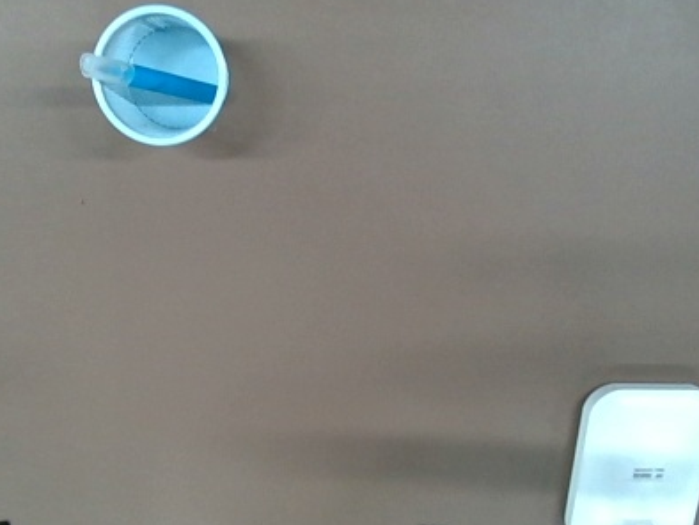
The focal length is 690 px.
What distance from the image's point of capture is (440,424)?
64.5 cm

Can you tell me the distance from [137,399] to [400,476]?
0.257m

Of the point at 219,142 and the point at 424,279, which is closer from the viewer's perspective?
the point at 219,142

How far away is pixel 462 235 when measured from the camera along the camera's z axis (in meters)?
0.604

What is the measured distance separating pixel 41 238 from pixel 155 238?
9.7 cm

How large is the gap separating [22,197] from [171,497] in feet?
1.017

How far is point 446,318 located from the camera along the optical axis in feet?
2.036

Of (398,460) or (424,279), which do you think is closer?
(424,279)

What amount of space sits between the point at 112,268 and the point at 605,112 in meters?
0.430

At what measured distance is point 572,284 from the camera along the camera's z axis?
2.055 ft

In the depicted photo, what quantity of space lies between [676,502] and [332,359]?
35.5 cm

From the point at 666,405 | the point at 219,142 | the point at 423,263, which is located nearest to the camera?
the point at 219,142

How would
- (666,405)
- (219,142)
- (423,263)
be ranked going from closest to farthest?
1. (219,142)
2. (423,263)
3. (666,405)

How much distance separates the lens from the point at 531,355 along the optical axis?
0.639 m

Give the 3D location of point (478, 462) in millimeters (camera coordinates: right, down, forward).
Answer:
(121, 189, 660)

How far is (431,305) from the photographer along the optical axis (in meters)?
0.616

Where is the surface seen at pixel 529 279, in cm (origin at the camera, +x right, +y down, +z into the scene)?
(15.5, 1.5, 62.1)

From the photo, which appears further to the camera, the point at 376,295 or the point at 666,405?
the point at 666,405

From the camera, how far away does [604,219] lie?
2.017 feet

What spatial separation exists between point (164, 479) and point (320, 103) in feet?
1.221

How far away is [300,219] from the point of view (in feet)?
1.913

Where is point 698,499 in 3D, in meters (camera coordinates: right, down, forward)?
(0.328, 0.225, 0.678)

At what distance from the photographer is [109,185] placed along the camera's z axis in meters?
0.557
